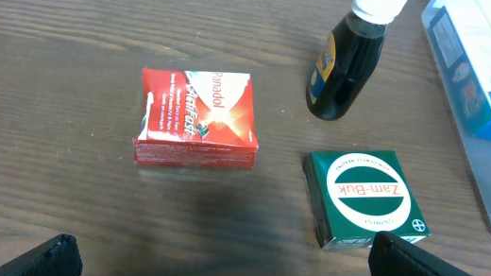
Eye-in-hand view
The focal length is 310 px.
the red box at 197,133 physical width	76 mm
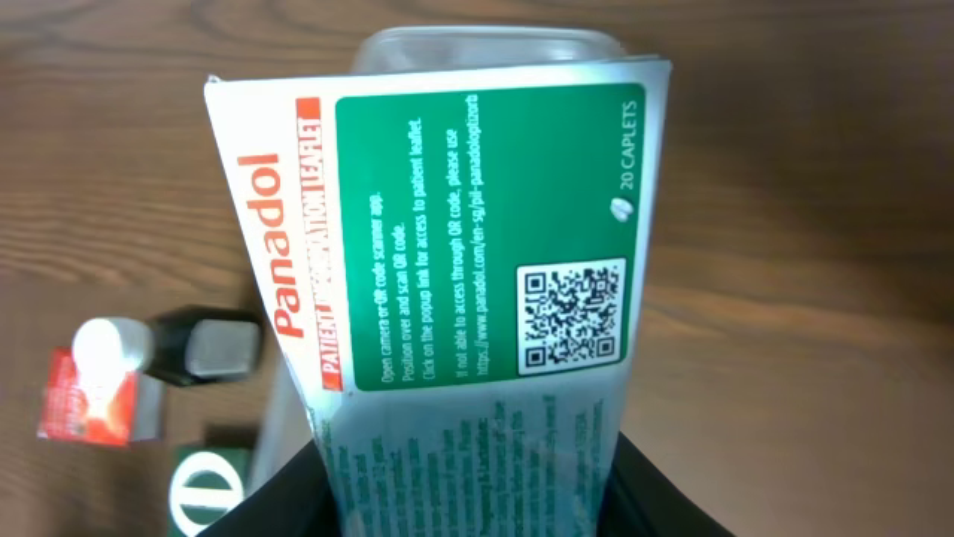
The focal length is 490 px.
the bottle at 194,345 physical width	42 mm
